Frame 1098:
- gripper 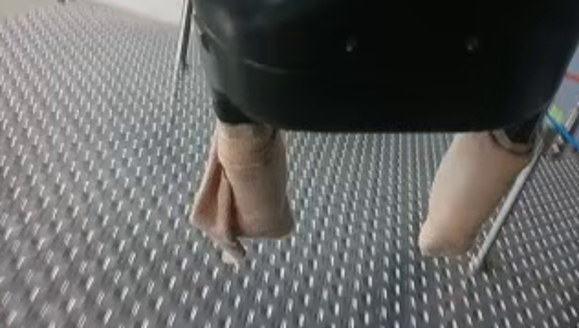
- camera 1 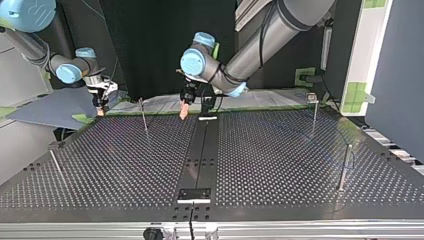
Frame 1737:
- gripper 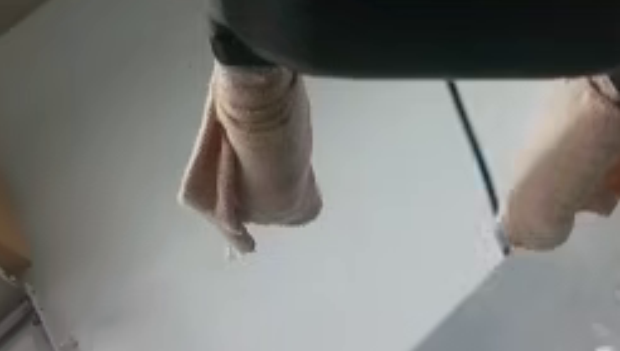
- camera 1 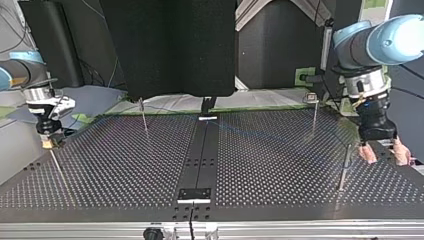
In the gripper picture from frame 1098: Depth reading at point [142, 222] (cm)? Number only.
38.1
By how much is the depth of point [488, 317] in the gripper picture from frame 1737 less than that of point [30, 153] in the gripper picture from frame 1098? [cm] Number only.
13.0
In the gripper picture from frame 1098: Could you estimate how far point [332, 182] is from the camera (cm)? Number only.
49.8
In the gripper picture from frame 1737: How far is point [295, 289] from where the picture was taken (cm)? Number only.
124.3
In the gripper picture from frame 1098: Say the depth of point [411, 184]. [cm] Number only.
53.4
